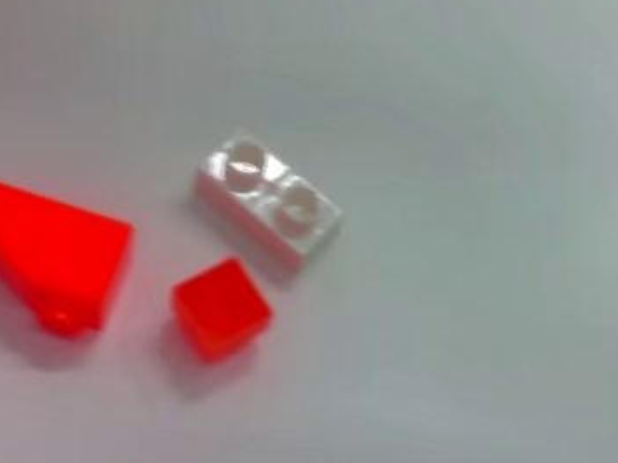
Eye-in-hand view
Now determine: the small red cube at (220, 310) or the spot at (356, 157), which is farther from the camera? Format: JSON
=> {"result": "spot at (356, 157)"}
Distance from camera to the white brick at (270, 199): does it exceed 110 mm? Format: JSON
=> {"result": true}
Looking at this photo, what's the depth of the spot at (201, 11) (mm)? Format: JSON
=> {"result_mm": 265}
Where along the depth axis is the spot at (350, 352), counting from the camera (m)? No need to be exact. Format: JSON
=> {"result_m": 0.23}
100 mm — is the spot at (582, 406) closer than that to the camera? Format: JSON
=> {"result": false}
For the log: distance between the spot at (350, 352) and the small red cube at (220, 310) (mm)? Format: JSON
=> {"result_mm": 32}
